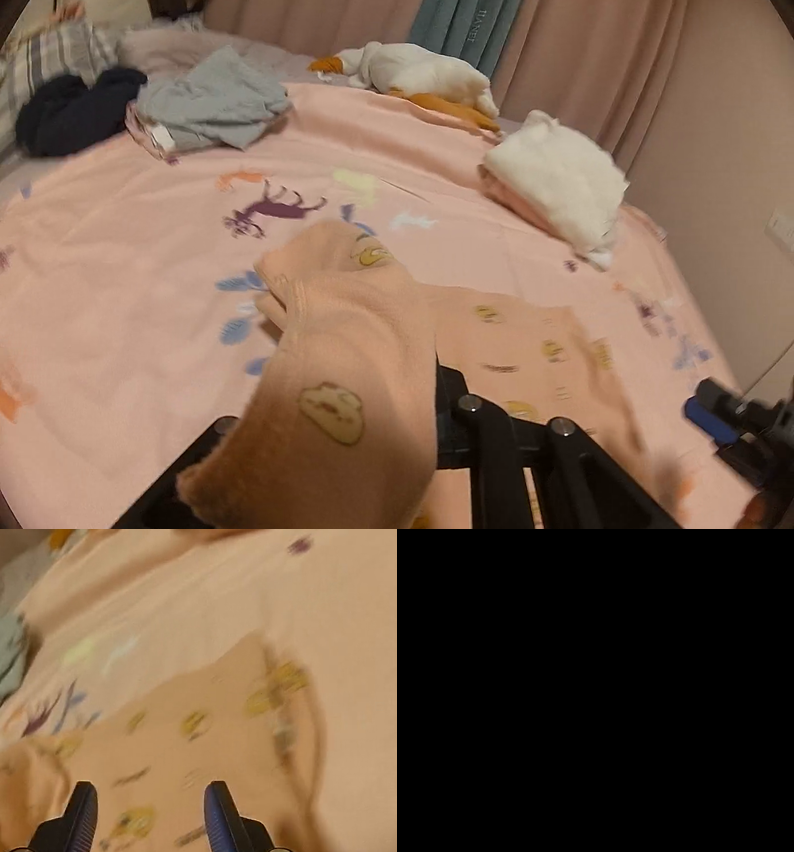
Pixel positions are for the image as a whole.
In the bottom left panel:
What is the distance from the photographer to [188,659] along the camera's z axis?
34.0cm

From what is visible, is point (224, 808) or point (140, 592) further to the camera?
point (140, 592)

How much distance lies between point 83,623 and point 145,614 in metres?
0.183

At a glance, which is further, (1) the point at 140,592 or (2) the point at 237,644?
(1) the point at 140,592

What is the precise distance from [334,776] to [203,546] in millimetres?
410

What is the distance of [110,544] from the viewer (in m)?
0.577

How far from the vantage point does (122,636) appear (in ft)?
1.498

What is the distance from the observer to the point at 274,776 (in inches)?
7.55

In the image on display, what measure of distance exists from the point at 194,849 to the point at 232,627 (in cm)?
20.6

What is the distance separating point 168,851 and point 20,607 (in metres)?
0.650

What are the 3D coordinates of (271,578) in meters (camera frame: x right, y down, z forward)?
(0.077, -0.114, 0.345)

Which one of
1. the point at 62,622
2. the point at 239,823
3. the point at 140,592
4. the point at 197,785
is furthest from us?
the point at 62,622

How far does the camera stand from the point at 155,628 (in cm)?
42.0

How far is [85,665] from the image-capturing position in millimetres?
471

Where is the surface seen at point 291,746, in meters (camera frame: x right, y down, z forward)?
(0.058, 0.034, 0.210)

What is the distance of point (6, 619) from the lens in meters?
0.658

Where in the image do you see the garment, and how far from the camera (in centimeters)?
[183,720], 26.9 centimeters

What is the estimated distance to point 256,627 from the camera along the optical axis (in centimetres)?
31.0
